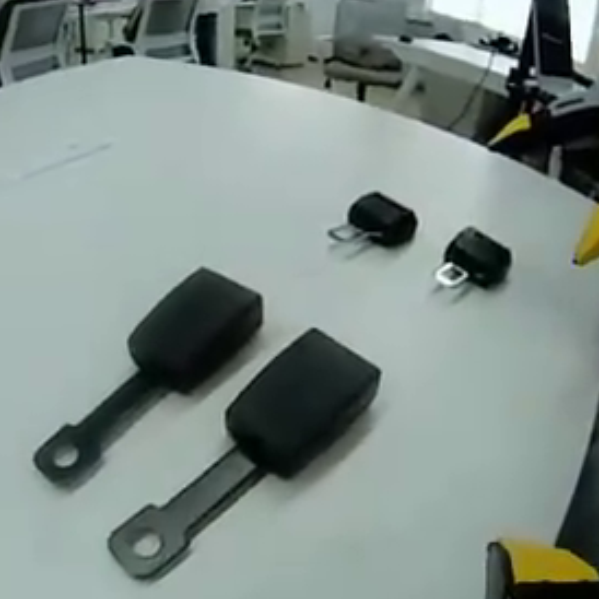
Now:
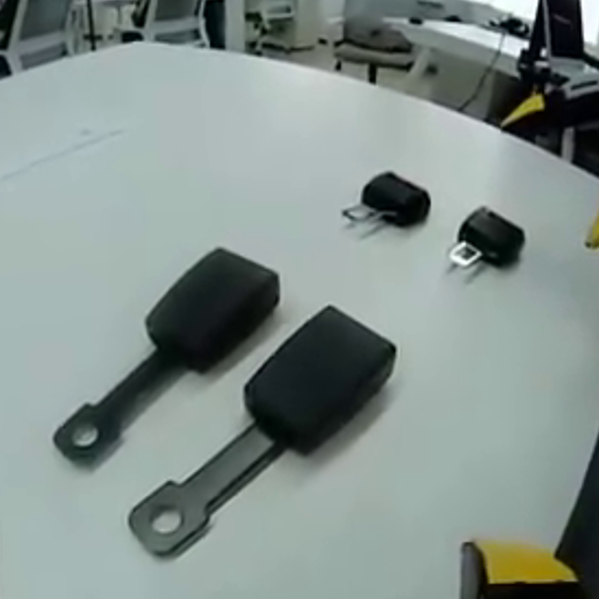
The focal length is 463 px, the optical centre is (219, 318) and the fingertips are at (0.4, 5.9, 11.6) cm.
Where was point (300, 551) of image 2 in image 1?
[281, 576]
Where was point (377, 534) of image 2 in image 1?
[359, 558]
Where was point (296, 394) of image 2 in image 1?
[278, 418]
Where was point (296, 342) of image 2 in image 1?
[278, 364]
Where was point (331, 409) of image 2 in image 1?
[314, 433]
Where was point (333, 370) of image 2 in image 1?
[316, 394]
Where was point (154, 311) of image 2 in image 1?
[136, 331]
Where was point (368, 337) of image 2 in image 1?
[352, 361]
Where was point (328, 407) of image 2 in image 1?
[311, 431]
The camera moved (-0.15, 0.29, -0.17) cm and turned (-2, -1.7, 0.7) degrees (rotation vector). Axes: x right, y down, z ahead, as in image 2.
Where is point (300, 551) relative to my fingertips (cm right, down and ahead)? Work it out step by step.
Same point in image 1: (281, 576)
Lens distortion: too large to triangulate
Estimated depth ≈ 17.6 cm
Right of the camera ≈ 3.4 cm
Down from the camera ≈ 9.9 cm
Offset = (right, down, depth) − fingertips = (3.4, 9.9, 17.6) − (0.4, 5.9, 11.6) = (3.0, 4.0, 6.0) cm
Is that point where the fingertips would close? no
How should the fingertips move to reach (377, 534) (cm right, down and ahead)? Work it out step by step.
Same point in image 1: (359, 558)
Lens distortion: too large to triangulate
Estimated depth ≈ 18.0 cm
Right of the camera ≈ 6.9 cm
Down from the camera ≈ 9.5 cm
Offset = (right, down, depth) − fingertips = (6.9, 9.5, 18.0) − (0.4, 5.9, 11.6) = (6.5, 3.6, 6.4) cm
Is that point where the fingertips would close? no
